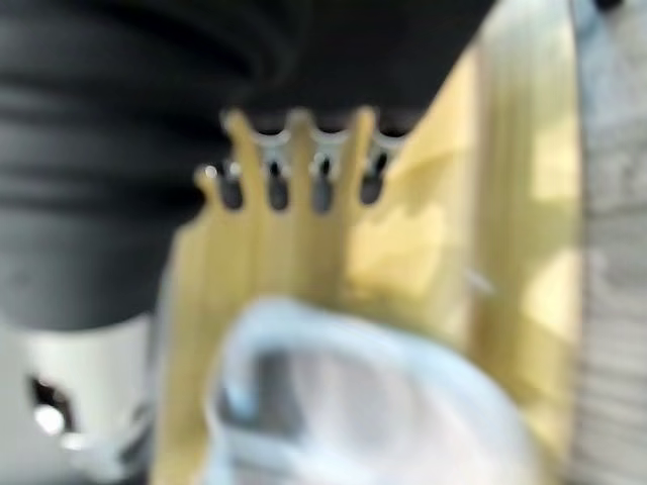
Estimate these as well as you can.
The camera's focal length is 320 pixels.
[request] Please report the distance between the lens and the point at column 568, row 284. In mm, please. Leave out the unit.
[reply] 232
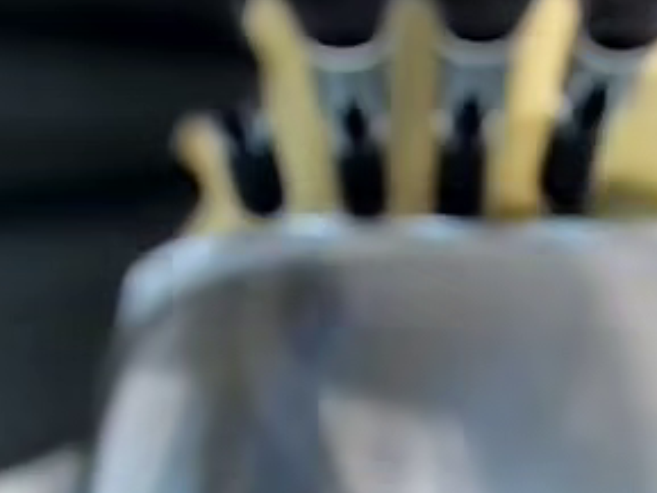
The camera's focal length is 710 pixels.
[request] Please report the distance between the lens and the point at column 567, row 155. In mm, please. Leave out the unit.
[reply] 119
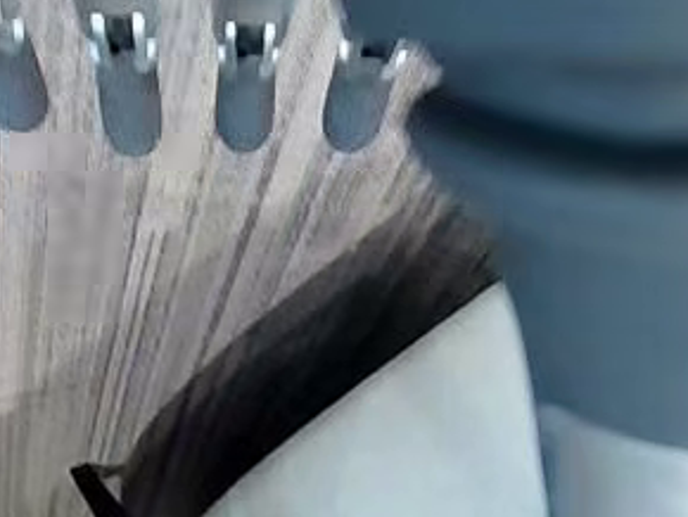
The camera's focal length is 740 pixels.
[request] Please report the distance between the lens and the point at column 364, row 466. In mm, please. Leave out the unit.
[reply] 686
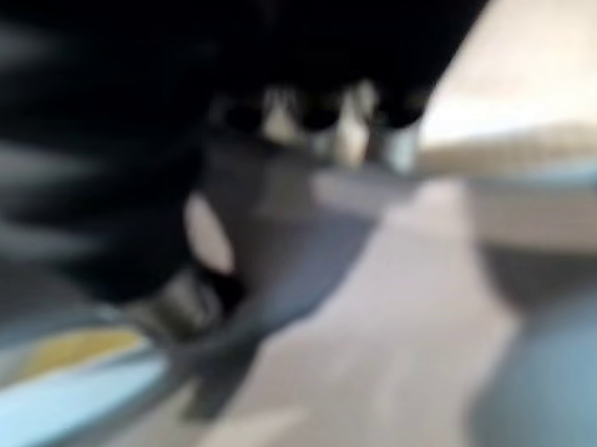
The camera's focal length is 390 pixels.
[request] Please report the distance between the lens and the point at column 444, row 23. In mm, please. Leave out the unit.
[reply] 78
